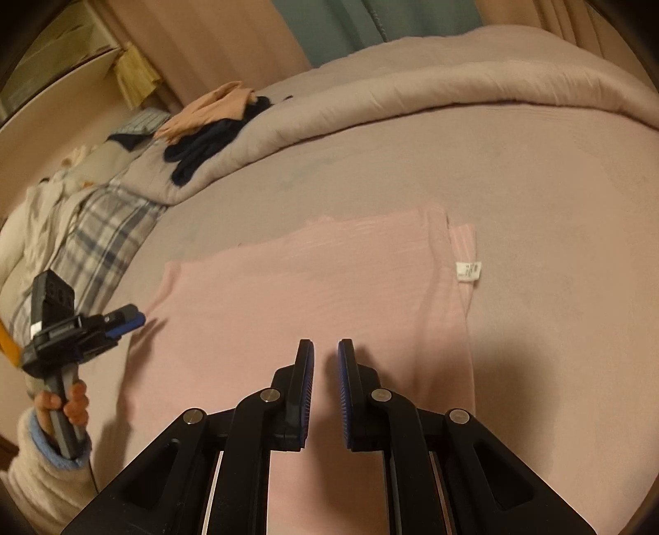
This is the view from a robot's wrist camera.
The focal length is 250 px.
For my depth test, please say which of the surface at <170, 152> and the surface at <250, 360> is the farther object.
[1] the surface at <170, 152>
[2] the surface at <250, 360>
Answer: [1]
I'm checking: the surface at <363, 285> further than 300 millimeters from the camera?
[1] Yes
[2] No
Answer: [2]
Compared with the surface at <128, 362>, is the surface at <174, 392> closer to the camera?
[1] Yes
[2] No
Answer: [1]
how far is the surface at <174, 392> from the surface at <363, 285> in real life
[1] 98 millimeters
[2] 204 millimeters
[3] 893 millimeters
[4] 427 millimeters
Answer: [2]
